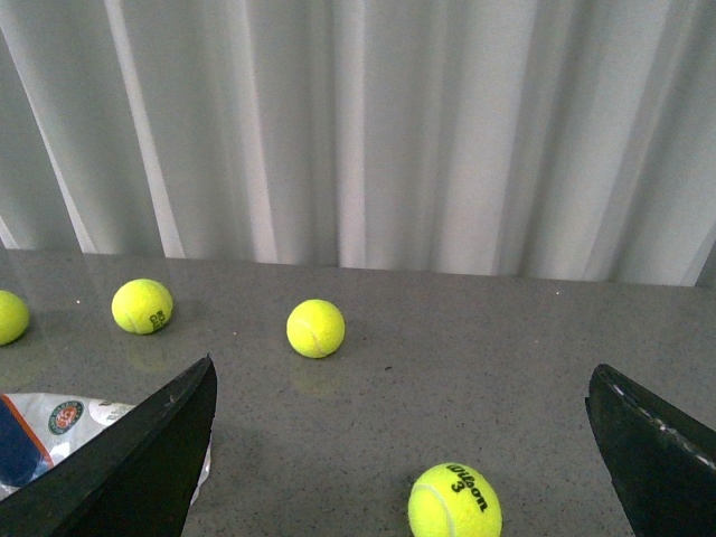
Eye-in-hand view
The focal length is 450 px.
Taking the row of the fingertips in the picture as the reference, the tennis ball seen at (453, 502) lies below it.
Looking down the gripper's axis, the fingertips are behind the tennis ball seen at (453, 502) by 11.1 cm.
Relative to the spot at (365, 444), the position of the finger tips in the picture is higher.
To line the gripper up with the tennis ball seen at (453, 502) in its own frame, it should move 5.8 cm right and 22.3 cm down.
